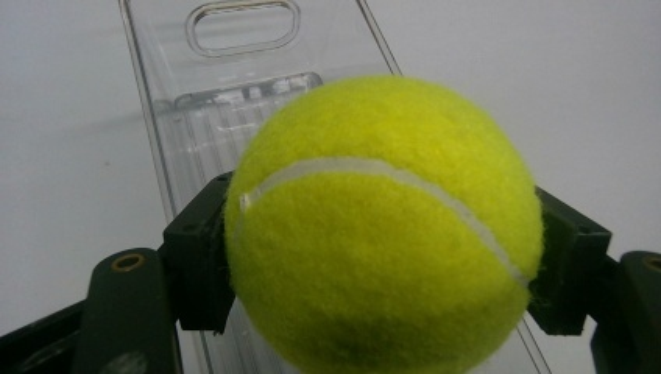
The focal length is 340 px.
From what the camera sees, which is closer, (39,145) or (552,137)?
(39,145)

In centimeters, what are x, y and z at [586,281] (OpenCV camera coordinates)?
(5.5, 2.0, 7.3)

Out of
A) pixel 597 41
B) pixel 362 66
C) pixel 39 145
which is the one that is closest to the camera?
pixel 39 145

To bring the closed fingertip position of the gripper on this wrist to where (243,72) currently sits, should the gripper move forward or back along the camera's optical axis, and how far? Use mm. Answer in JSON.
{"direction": "forward", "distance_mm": 107}

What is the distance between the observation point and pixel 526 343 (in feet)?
0.616

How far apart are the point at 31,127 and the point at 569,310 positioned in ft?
0.839

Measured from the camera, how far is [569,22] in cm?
29.5

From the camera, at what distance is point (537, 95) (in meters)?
0.257

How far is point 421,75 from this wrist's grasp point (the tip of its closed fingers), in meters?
0.167

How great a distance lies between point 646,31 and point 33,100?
481mm

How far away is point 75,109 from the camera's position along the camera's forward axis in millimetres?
195

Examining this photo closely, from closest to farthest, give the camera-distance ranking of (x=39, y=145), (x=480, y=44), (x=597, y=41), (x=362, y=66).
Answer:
(x=39, y=145)
(x=362, y=66)
(x=480, y=44)
(x=597, y=41)

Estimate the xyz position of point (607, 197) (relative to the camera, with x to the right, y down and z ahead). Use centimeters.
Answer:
(19.3, 0.7, 23.4)

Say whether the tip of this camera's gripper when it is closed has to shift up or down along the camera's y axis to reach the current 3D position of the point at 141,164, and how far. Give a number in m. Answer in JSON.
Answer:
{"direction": "up", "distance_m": 0.020}

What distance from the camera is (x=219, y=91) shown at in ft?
0.697

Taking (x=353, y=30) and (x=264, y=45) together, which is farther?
(x=353, y=30)

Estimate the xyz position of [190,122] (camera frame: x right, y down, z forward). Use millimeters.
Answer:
(-84, -39, 203)

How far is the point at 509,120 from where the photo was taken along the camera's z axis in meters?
0.244

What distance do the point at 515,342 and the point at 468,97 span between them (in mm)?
162

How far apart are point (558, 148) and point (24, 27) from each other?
14.31 inches

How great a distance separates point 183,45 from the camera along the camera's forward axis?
20.9 centimetres

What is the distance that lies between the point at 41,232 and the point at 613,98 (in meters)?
0.400

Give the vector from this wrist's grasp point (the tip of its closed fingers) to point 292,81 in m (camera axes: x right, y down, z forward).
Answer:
(-0.035, -0.077, 0.110)

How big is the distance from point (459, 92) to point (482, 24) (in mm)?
77

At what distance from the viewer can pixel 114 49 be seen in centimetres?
21.2

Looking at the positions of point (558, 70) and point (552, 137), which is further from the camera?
point (558, 70)

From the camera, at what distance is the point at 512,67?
263 mm
